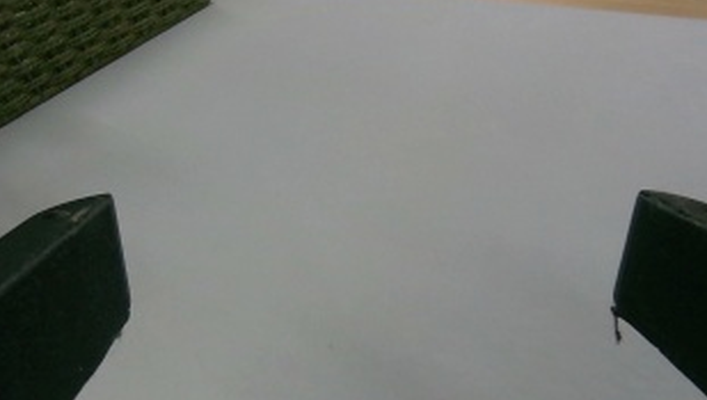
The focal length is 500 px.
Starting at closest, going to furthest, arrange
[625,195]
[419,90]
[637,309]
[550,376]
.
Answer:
[637,309] → [550,376] → [625,195] → [419,90]

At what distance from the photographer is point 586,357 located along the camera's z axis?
0.16 meters

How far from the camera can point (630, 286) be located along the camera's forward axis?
0.09m

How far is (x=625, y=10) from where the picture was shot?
0.39m

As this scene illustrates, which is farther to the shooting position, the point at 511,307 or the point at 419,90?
the point at 419,90

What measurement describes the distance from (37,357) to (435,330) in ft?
0.47

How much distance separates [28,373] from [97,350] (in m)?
0.01

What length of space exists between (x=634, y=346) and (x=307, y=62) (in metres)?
0.28

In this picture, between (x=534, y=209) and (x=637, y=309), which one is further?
(x=534, y=209)

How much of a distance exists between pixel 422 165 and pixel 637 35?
18.0 cm

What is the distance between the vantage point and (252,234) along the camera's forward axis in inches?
8.97

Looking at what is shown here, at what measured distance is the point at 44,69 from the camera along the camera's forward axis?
37.3 cm

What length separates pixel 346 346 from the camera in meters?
0.17

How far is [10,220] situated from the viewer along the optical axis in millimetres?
272

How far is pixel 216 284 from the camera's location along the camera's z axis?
20.7 cm

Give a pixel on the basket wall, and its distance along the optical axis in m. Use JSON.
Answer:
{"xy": [24, 37], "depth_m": 0.356}

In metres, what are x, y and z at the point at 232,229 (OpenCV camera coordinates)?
(-0.058, 0.014, 0.234)

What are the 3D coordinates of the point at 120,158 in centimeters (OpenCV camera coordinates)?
(-14.4, -2.5, 30.2)
